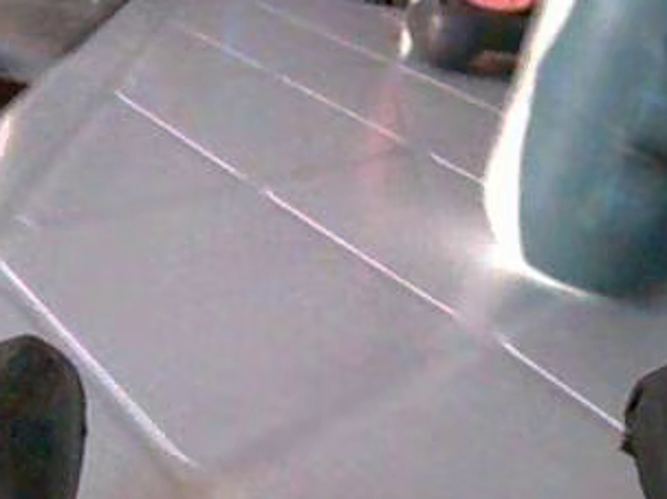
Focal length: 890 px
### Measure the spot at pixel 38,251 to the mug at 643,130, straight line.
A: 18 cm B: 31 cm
A

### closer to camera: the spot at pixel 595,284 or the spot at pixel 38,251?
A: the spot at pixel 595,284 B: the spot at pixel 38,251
B

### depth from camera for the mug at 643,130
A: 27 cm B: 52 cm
A

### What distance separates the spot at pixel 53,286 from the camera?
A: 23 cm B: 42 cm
A

